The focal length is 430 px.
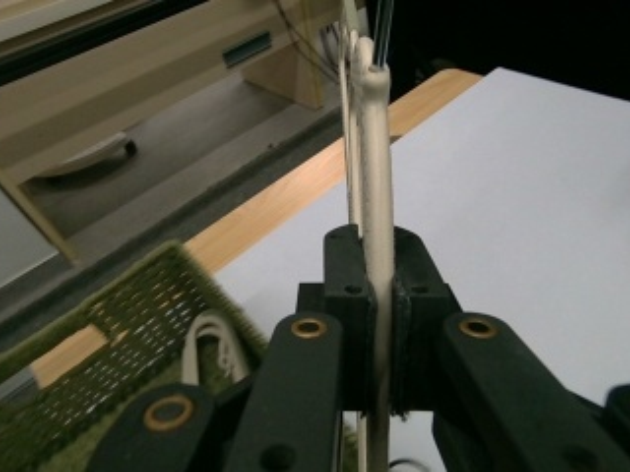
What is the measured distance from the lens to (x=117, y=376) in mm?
390

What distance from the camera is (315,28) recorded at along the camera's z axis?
1.680 m

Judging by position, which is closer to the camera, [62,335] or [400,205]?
[62,335]

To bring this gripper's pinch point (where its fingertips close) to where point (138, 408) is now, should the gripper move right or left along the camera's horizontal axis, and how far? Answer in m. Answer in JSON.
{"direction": "left", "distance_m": 0.037}

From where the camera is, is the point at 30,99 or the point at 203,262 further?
the point at 30,99

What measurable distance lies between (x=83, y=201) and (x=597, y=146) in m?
1.741

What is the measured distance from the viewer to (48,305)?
136.5 cm

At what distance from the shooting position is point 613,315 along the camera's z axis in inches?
14.98

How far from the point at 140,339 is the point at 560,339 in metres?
0.376

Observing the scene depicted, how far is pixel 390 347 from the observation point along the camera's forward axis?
0.285 feet

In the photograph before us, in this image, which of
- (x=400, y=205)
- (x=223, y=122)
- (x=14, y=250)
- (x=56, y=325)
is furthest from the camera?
(x=223, y=122)

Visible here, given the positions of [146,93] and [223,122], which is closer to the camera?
[146,93]

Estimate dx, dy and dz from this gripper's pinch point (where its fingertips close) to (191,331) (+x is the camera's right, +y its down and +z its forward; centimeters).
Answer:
(-12.9, 8.3, 29.6)

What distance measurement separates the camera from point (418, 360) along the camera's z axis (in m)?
0.083

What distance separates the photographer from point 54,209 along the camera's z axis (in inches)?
67.06

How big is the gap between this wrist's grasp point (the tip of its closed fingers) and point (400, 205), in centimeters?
42.5

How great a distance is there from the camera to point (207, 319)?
1.305 feet

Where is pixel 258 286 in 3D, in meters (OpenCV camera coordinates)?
(-0.062, 0.055, 0.474)

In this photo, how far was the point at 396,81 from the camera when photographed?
1.651 meters

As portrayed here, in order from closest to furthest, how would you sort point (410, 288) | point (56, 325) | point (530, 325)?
1. point (410, 288)
2. point (56, 325)
3. point (530, 325)

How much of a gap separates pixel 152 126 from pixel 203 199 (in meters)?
0.678

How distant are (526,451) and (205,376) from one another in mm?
389

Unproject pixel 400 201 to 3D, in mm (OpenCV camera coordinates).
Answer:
(107, -43, 531)

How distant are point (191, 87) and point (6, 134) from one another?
56.7 cm

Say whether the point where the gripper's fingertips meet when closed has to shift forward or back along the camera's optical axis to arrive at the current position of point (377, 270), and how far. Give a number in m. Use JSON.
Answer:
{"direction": "back", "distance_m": 0.026}

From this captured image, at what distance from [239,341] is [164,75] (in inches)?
50.36

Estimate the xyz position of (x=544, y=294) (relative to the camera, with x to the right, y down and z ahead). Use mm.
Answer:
(223, 57, 408)
